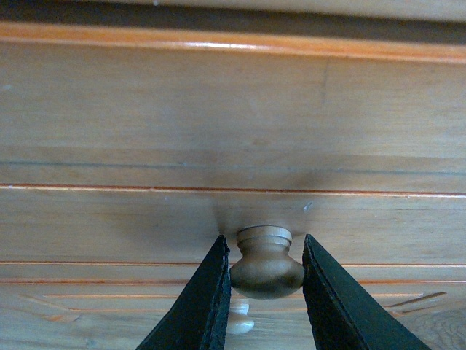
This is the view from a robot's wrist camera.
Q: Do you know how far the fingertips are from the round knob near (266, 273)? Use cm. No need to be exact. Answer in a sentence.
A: Measured from the fingertips, the round knob near (266, 273) is 2 cm away.
